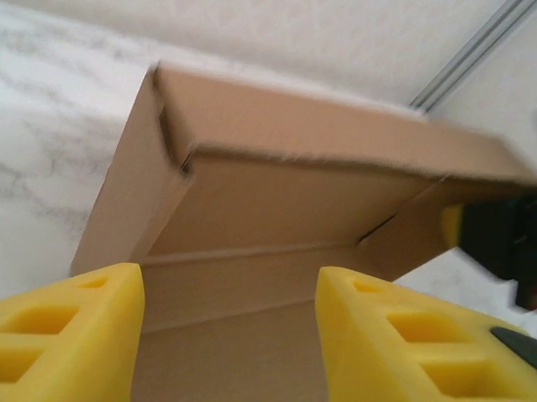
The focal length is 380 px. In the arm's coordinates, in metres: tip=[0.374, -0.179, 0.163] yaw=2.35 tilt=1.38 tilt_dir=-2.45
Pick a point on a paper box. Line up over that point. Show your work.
Paper box: at (306, 199)
Where the gripper would land: below the image
Offset right in the image ≈ 0.085 m
Offset up in the image ≈ 0.124 m
Image right, in the arm's axes = (cos(yaw), sin(yaw)) = (cos(2.35), sin(2.35)) = (-0.703, 0.711)
Image up, in the arm's axes = (-sin(yaw), cos(yaw)) = (-0.711, -0.703)
Move = offset right × image right + offset up × image up = 0.085 × (-0.703, 0.711) + 0.124 × (-0.711, -0.703) = (-0.148, -0.027) m
Target = tip + move = (0.374, -0.179) + (-0.148, -0.027) = (0.226, -0.206) m
Distance to move = √((-0.148)² + (-0.027)²) = 0.150 m
Lined up already (within 0.02 m)? 0.150 ≥ 0.02, so no
